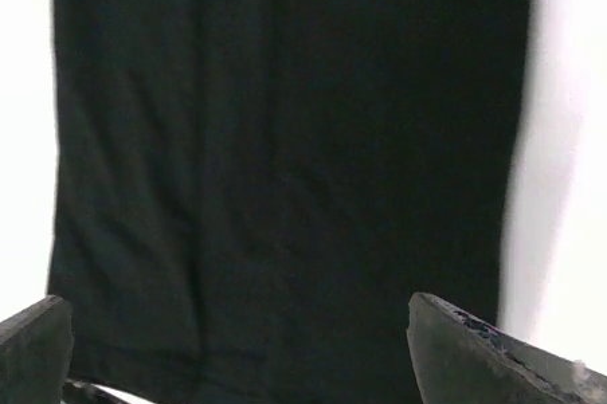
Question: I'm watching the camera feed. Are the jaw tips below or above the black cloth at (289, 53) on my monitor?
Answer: below

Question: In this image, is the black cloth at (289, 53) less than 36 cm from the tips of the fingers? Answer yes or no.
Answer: yes

